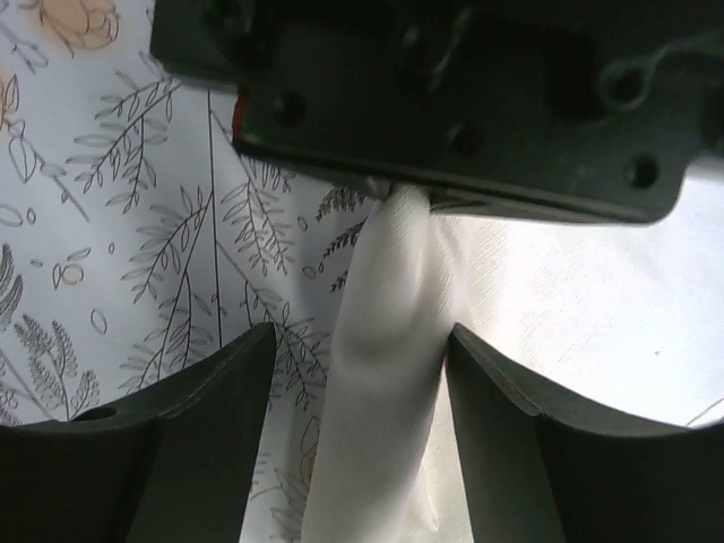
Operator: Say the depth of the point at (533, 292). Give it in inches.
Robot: 7.0 inches
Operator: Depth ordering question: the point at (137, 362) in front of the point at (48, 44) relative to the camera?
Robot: no
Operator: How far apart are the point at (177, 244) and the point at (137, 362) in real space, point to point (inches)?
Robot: 1.6 inches
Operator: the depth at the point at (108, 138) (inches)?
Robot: 5.1 inches
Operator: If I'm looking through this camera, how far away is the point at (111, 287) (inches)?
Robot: 5.5 inches
